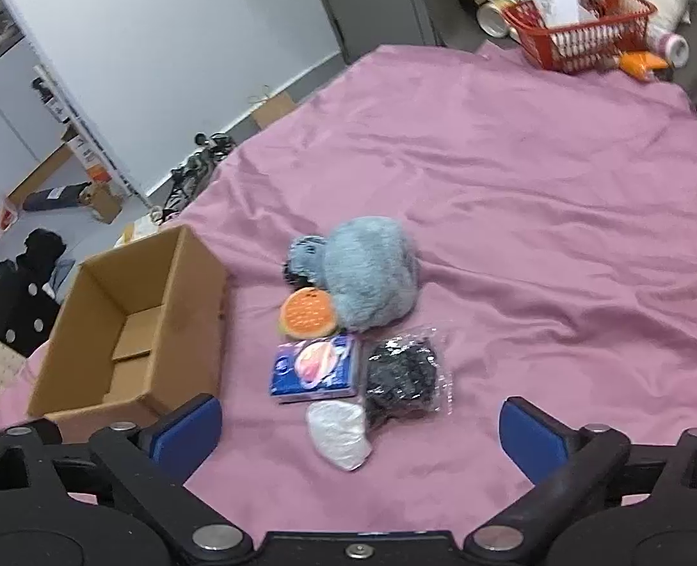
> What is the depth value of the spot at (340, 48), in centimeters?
169.0 centimeters or so.
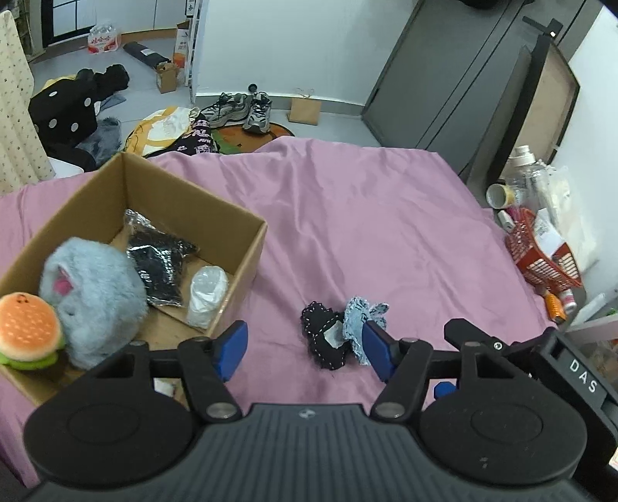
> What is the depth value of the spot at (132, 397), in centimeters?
5.6 centimeters or so.
